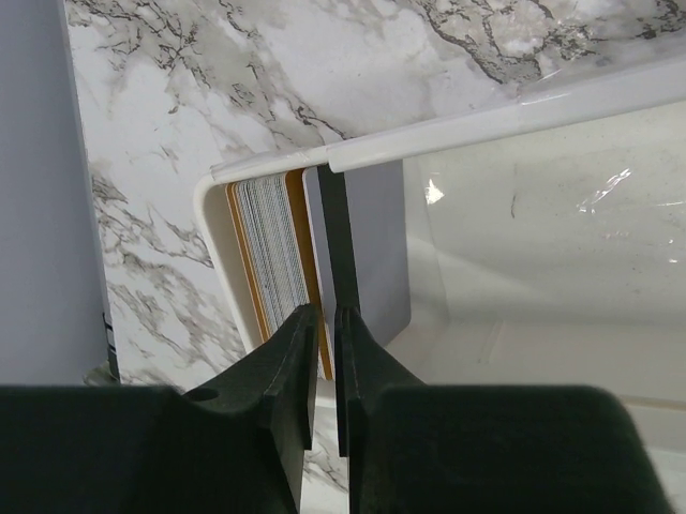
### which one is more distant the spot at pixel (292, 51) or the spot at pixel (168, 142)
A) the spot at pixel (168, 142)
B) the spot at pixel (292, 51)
A

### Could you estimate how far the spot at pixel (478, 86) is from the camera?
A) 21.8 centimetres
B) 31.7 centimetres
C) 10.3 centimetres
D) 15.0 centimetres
D

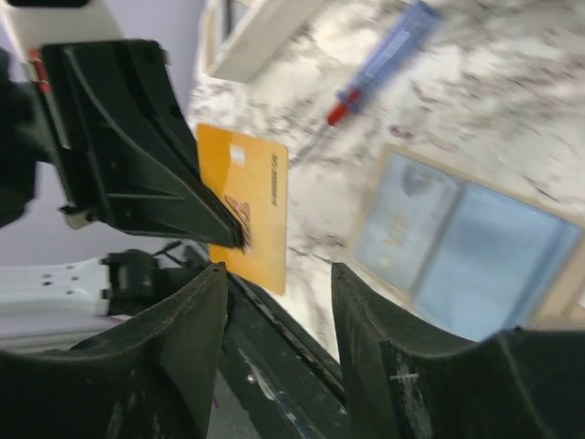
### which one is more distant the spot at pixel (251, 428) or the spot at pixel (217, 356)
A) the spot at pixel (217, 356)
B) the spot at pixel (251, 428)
B

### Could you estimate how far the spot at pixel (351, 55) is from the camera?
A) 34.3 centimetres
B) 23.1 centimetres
A

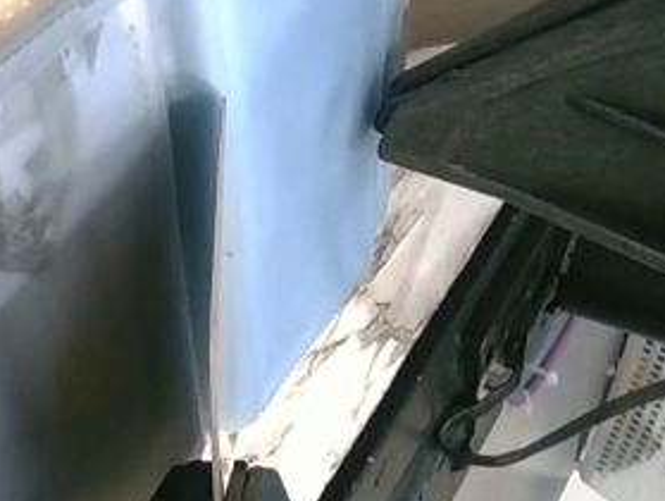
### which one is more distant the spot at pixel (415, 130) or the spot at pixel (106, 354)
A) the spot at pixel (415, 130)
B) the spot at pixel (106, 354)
A

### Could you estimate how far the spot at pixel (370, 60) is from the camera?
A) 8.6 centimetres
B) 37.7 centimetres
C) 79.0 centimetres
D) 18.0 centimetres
D

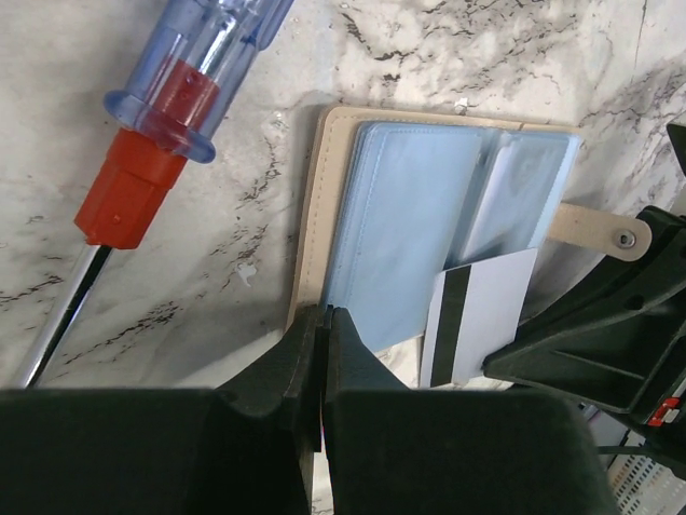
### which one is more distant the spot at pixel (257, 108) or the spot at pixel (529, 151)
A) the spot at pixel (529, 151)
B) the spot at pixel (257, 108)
A

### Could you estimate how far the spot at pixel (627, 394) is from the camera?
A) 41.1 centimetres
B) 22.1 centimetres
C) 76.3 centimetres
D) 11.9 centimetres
B

